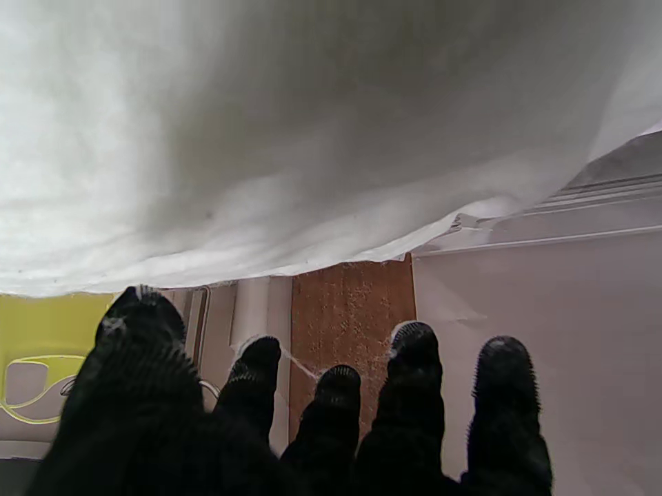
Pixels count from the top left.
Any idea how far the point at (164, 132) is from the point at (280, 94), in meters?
Roughly 0.025 m in a straight line.
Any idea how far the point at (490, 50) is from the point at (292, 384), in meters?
Roughly 0.434 m in a straight line.
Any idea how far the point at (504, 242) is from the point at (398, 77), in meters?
Roughly 0.382 m in a straight line.
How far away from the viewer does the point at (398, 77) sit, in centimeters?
That's 7.8 cm.
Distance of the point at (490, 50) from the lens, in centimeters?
Roughly 7.7 cm.
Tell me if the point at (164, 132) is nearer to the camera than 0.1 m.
Yes
